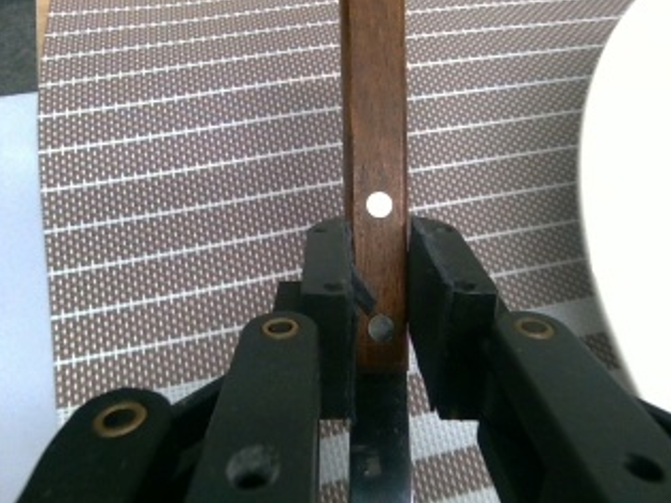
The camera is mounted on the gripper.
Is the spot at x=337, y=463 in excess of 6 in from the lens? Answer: no
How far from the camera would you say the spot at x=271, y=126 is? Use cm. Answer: Depth: 15.0 cm.
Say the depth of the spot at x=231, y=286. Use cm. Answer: It's about 13.6 cm away.
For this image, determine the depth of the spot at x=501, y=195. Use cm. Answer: The depth is 15.0 cm.
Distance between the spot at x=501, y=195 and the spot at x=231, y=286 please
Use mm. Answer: roughly 91 mm
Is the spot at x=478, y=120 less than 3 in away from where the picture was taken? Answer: no
